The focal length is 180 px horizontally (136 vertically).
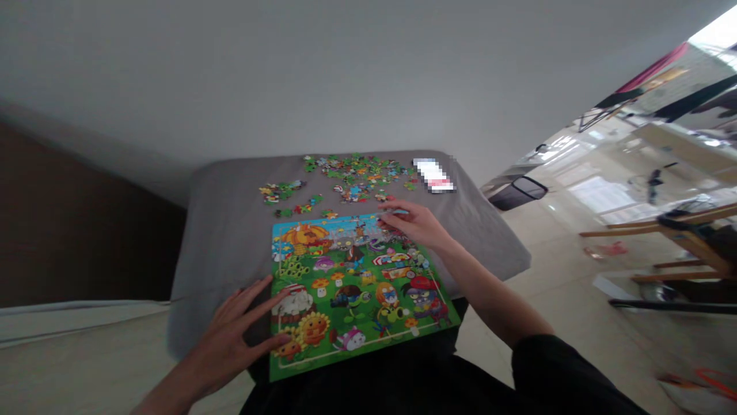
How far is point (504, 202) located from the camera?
1.28 m

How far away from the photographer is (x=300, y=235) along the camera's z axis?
1.201 feet

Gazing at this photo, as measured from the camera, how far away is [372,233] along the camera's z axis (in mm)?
395

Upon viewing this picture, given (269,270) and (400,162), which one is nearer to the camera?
(269,270)

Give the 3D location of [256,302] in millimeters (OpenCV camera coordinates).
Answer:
(-176, 186, 276)

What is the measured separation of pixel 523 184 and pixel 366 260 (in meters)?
1.34

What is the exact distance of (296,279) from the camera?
31.5cm

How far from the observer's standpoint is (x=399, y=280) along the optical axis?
0.34 meters

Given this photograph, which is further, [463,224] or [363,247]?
[463,224]

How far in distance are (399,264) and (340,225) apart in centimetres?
16.0

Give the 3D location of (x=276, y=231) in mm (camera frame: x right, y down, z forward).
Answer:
(-190, 61, 361)

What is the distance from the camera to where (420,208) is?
0.976ft

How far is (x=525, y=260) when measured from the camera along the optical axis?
41.2 cm

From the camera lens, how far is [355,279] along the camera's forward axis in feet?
1.09

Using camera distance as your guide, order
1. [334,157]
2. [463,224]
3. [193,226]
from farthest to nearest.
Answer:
[334,157] → [463,224] → [193,226]

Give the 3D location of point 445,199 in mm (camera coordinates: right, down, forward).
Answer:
(188, -32, 487)

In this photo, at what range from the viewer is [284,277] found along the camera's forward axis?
0.31m

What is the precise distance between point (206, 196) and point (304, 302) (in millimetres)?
333

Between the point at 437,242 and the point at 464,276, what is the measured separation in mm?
85

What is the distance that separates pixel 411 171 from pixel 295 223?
36.0 cm

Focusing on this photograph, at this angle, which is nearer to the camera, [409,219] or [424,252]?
[409,219]

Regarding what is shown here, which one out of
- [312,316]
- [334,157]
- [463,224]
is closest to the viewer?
[312,316]

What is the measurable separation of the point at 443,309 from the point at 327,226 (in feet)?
0.96
